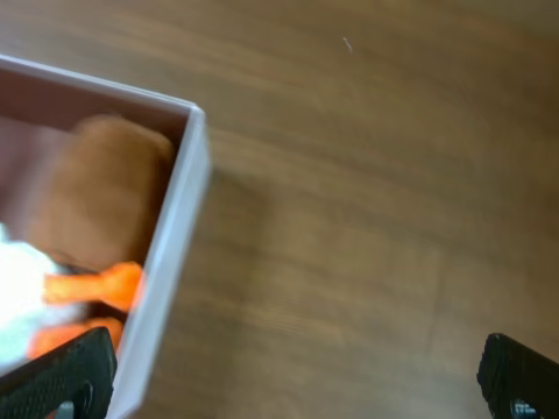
Input: How far is the brown plush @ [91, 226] beyond where the jaws currently end, along the gripper axis?
Output: approx. 123 mm
Input: Is the brown plush left or right of the robot hand?
Output: left
